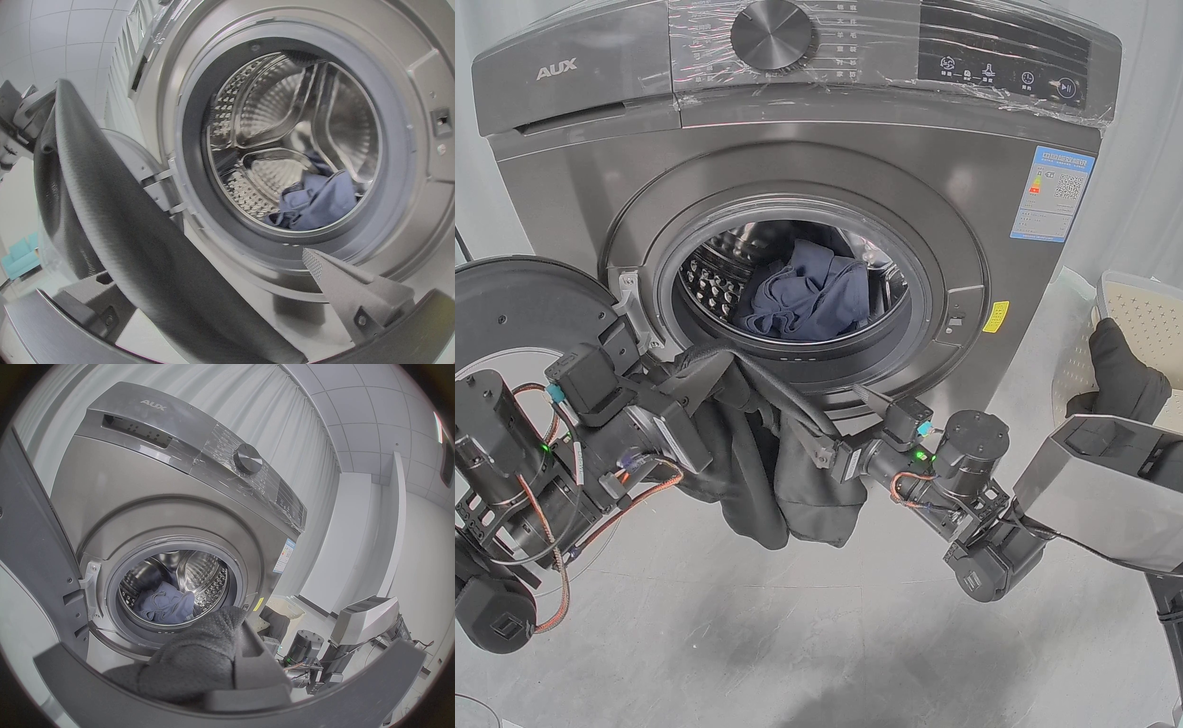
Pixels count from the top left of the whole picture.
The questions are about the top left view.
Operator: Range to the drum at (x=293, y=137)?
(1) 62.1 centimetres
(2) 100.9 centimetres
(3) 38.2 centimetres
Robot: (3)
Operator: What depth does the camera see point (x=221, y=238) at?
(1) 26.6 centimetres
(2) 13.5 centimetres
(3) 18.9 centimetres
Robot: (1)
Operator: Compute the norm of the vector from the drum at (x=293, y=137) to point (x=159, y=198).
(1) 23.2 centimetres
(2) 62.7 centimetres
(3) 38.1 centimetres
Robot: (3)
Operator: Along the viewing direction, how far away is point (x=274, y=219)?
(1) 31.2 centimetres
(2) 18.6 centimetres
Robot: (1)
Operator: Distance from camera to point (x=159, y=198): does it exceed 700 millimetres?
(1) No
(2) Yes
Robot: (1)
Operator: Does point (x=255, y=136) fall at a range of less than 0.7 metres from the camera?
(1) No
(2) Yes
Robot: (2)
